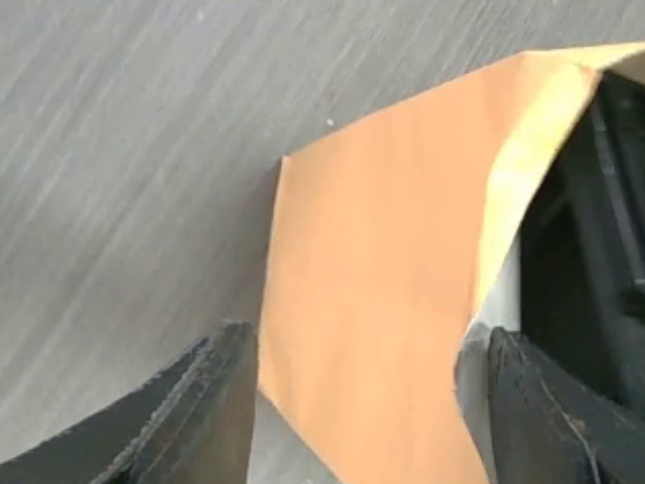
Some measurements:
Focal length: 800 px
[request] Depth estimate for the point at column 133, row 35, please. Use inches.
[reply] 14.8
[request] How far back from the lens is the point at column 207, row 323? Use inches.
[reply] 15.2
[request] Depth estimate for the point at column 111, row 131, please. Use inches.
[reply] 14.7
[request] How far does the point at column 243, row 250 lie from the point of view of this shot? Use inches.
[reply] 15.4
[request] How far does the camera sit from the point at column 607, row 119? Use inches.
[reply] 5.9
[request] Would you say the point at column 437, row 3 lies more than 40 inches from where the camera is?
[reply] No
